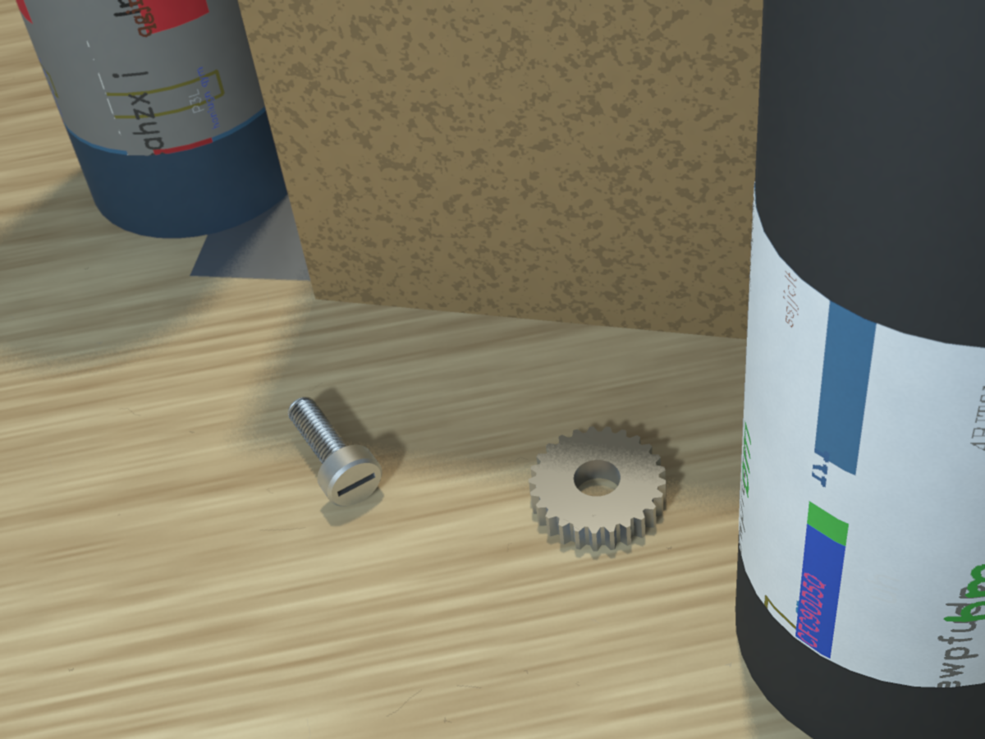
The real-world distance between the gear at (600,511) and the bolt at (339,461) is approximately 8.1 centimeters.
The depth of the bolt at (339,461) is 43.1 centimeters.
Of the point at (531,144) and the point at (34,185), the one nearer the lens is the point at (531,144).
